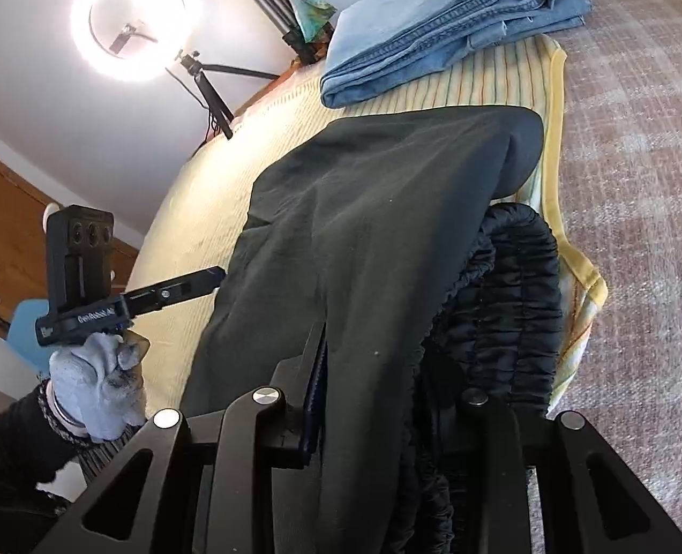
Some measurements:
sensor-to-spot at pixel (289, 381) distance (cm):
9.3
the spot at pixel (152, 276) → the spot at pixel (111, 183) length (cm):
109.3
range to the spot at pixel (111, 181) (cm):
124.1
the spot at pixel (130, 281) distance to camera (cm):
77.5
